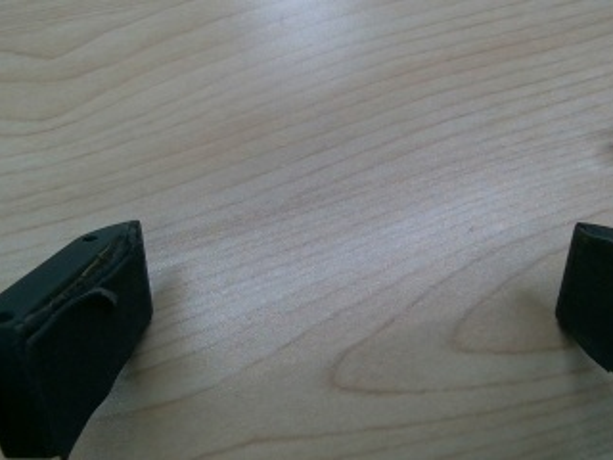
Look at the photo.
Would you say the spot at pixel (108, 349) or the spot at pixel (497, 221) is farther from the camera?
the spot at pixel (497, 221)

ok so the spot at pixel (52, 229) and the spot at pixel (146, 35), which one is further away from the camera in this shot
the spot at pixel (146, 35)

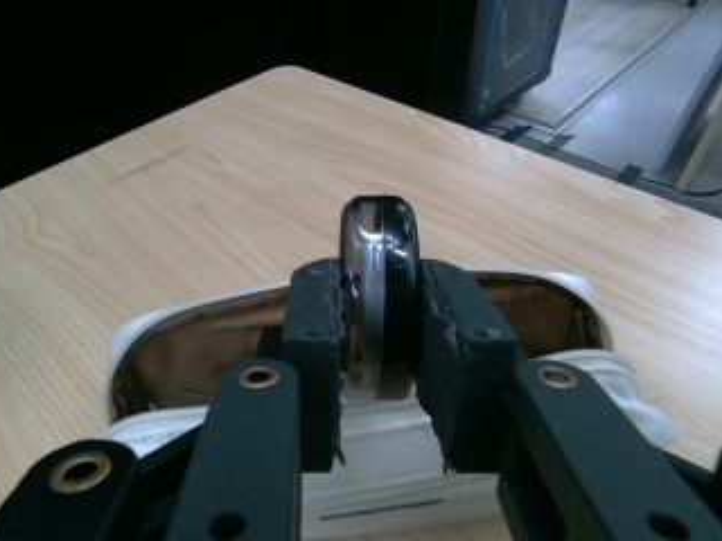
Would you say the spot at pixel (641, 210) or the spot at pixel (655, 278) is farther from the camera?
the spot at pixel (641, 210)

ok so the spot at pixel (208, 282) and the spot at pixel (294, 104), which one is further away from the camera in this shot
the spot at pixel (294, 104)

